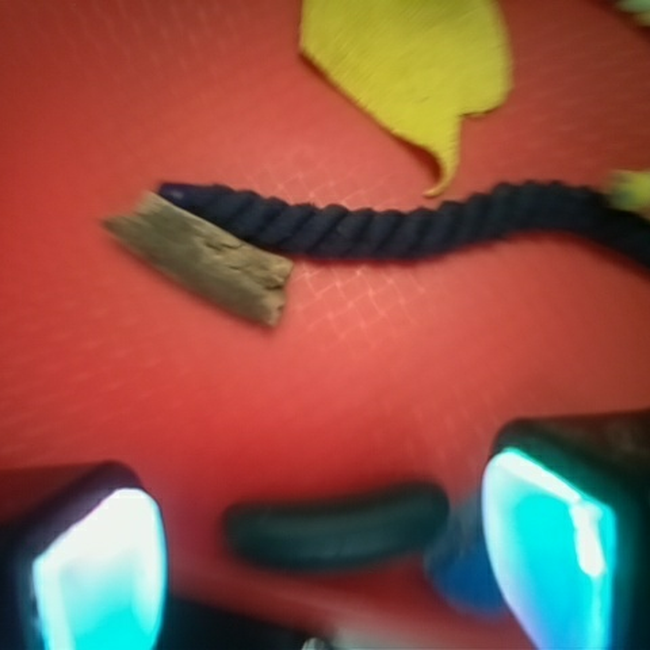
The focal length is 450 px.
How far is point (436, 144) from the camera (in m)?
0.170
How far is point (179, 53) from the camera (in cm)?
16.5
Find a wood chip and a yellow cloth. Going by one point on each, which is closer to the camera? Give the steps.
Wood chip: pixel (243, 278), depth ≈ 15.1 cm
Yellow cloth: pixel (423, 64), depth ≈ 17.3 cm
Comparison: 15.1 < 17.3
Closer: wood chip
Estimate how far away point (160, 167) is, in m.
0.160
